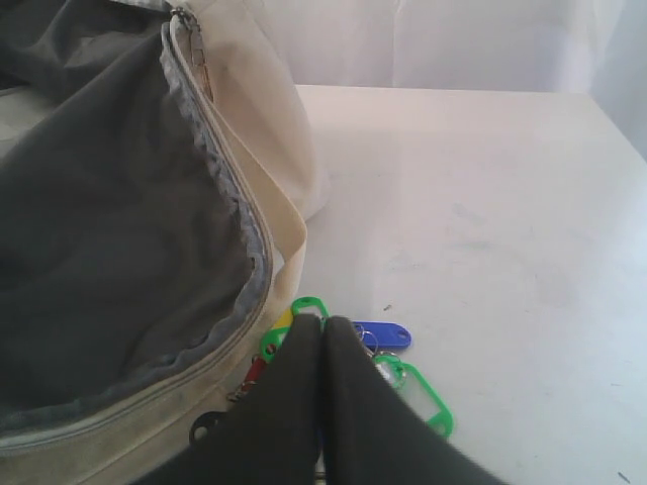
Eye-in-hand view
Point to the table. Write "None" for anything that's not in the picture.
(486, 201)
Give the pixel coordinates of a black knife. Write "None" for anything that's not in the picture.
None
